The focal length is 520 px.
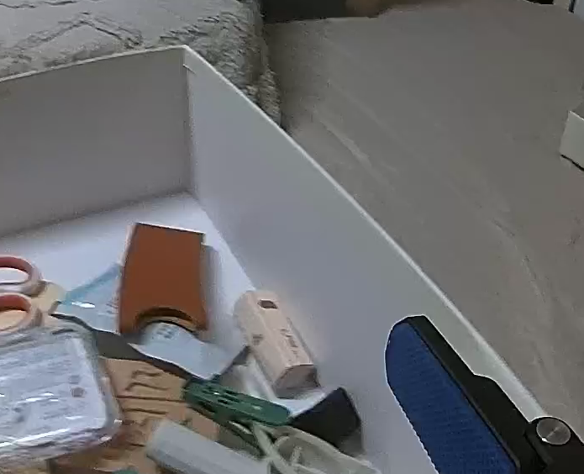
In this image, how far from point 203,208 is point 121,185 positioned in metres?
0.061

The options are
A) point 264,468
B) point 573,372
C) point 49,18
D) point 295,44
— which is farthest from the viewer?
point 295,44

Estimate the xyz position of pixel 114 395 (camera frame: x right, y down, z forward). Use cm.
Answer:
(-7.7, 7.4, 21.9)

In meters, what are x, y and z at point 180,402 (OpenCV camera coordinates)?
(-0.050, 0.079, 0.233)

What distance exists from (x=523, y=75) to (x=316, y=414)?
0.623m

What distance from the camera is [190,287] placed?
273 mm

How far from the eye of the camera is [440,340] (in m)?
0.104

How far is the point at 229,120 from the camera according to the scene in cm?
28.4

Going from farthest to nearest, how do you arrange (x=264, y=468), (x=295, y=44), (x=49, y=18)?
(x=295, y=44) > (x=49, y=18) > (x=264, y=468)

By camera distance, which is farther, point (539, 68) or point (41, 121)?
point (539, 68)

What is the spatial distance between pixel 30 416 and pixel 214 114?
0.195m

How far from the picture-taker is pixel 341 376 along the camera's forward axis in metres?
0.248

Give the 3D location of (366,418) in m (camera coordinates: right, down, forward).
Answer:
(0.038, 0.085, 0.234)

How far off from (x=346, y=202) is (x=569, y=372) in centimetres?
22.6

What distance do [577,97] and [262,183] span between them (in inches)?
23.04

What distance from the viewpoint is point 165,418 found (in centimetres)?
22.3

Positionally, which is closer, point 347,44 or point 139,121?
point 139,121

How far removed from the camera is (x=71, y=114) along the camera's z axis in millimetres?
294

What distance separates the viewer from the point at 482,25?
81.0 centimetres

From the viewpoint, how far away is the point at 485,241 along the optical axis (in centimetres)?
40.2

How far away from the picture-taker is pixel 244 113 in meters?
0.265

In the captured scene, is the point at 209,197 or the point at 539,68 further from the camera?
the point at 539,68

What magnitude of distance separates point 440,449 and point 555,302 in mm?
315
